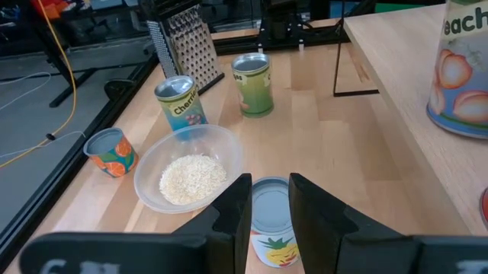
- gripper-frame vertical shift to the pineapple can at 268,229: 10.0 cm down
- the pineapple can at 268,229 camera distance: 22.6 cm
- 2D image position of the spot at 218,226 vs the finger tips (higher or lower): lower
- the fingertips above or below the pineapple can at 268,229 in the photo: above
